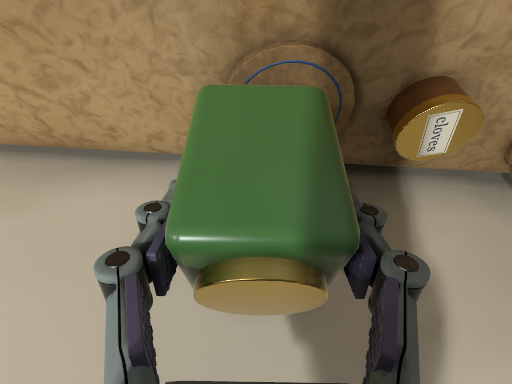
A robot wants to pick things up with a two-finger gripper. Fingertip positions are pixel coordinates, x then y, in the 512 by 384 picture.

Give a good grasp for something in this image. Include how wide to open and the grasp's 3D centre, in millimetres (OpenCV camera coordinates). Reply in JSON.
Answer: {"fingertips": [[375, 139], [486, 81]], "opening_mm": 75, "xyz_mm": [125, -58, 200]}

